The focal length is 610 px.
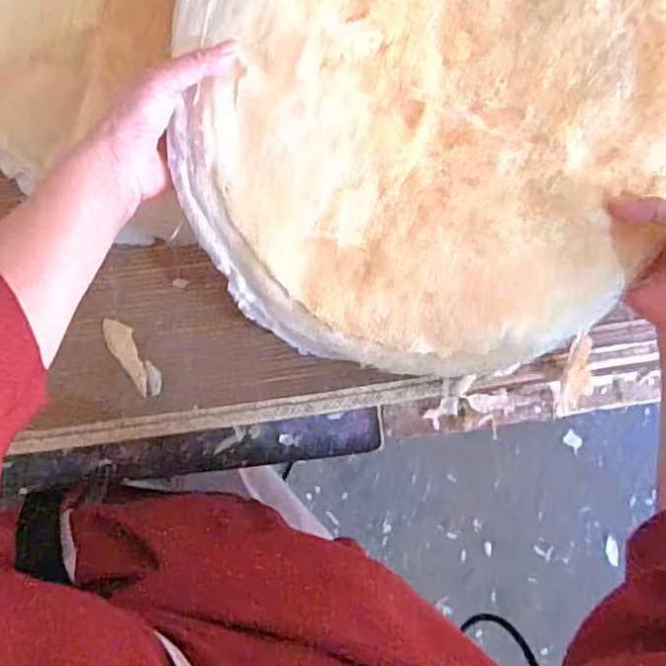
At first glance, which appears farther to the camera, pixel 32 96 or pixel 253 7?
pixel 32 96

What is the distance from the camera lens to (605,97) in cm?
44.9

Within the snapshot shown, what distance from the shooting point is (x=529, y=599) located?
1.413 meters

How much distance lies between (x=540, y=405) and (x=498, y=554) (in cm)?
98.4

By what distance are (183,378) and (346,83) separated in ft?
0.807

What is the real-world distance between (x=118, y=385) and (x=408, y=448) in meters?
0.972

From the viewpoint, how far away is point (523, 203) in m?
0.444

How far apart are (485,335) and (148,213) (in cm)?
26.4

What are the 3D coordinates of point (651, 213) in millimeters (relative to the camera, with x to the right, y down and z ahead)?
(225, -87, 445)

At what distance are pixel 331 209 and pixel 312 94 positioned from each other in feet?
0.258

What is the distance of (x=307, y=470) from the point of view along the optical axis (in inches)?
52.00

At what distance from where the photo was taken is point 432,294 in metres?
0.426

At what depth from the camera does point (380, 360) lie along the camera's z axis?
0.439 metres

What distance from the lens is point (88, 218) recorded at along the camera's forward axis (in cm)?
34.2

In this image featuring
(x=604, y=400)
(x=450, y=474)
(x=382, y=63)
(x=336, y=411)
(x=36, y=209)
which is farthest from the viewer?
(x=450, y=474)

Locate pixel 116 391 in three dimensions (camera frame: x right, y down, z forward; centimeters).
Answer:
(-16.3, 4.3, 44.9)

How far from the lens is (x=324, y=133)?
40.0 cm

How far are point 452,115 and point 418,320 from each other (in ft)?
0.494

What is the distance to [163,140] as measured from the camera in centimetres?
38.2

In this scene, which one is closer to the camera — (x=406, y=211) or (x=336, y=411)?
(x=406, y=211)

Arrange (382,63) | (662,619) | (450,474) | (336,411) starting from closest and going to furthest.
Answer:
(662,619) → (382,63) → (336,411) → (450,474)

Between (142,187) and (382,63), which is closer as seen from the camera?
(142,187)

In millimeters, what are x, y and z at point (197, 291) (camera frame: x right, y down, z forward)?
(-104, -32, 456)
